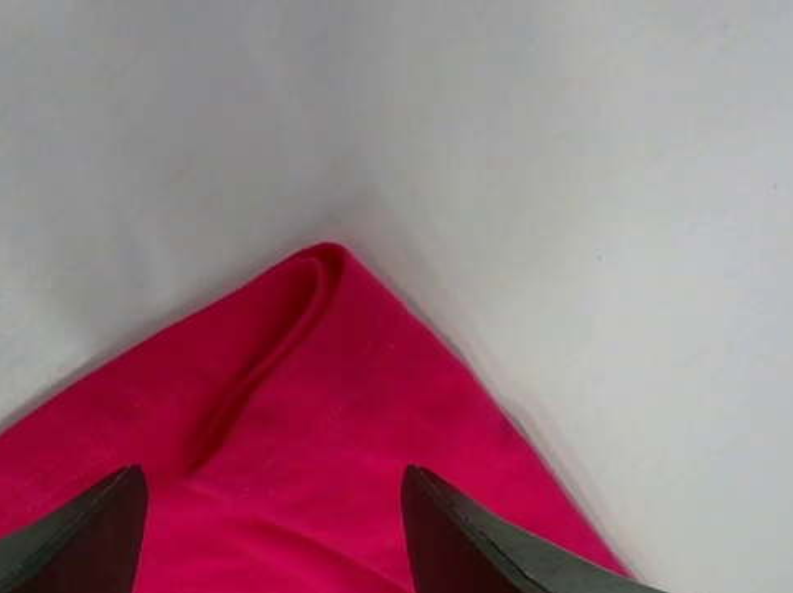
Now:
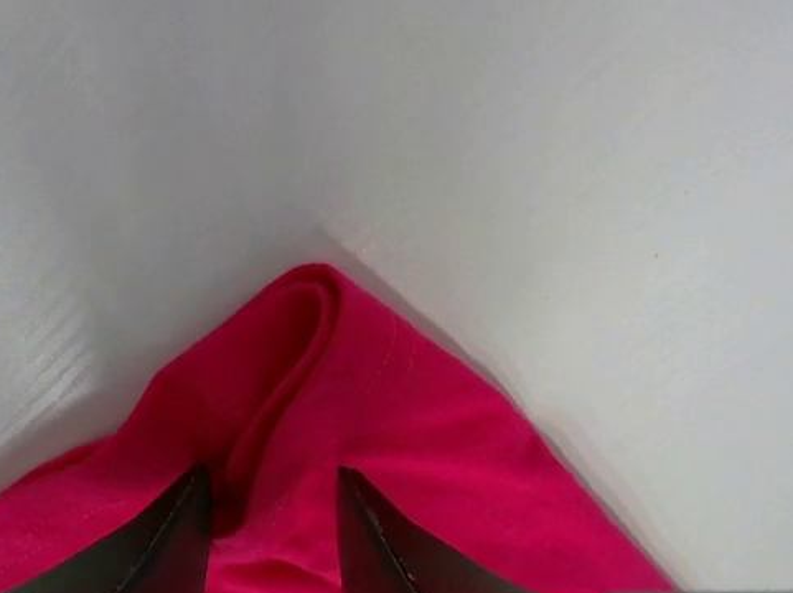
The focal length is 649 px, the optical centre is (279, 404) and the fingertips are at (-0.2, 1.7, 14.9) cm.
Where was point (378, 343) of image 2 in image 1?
[370, 318]
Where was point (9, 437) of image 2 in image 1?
[4, 400]
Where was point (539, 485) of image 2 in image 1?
[508, 462]
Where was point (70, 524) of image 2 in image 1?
[66, 478]
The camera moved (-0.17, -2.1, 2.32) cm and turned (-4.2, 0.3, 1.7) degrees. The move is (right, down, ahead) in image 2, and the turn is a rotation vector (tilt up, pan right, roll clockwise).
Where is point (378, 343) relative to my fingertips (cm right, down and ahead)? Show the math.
Match in image 1: (370, 318)
Lens distortion: small
Without the rotation = (370, 318) rotated by (4.2, -0.3, -1.7) degrees = (364, 266)
Parallax in y = 266 - 343 = -77 px
Pixels from centre = 266 - 404 = -138 px
Depth = (focal length · move down - pixels from centre · move ahead) / parallax = (649 · (-2.1) - (-138) · 2.32) / (-77) = (-1362.9 - (-320.16)) / (-77) = -1042.74 / (-77) = 13.5 cm
Right of the camera = (x - centre x) · depth / focal length = (378 - 279) · 13.5 / 649 = 2.1 cm
Down from the camera = (y - centre y) · depth / focal length = (343 - 404) · 13.5 / 649 = -1.3 cm
Offset = (right, down, depth) - fingertips = (2.1, -1.3, 13.5) - (-0.2, 1.7, 14.9) = (2.3, -3.0, -1.4) cm
Is that point where the fingertips would close? no
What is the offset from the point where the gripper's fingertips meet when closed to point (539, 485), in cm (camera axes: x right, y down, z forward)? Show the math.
Match in image 1: (508, 462)
Lens distortion: small
Without the rotation = (508, 462) rotated by (4.2, -0.3, -1.7) degrees = (504, 407)
Parallax in y = 407 - 485 = -78 px
Pixels from centre = 407 - 404 = 3 px
Depth = (focal length · move down - pixels from centre · move ahead) / parallax = (649 · (-2.1) - 3 · 2.32) / (-78) = (-1362.9 - 6.96) / (-78) = -1369.86 / (-78) = 17.6 cm
Right of the camera = (x - centre x) · depth / focal length = (539 - 279) · 17.6 / 649 = 7.1 cm
Down from the camera = (y - centre y) · depth / focal length = (485 - 404) · 17.6 / 649 = 2.2 cm
Offset = (right, down, depth) - fingertips = (7.1, 2.2, 17.6) - (-0.2, 1.7, 14.9) = (7.3, 0.5, 2.7) cm
Is that point where the fingertips would close? no
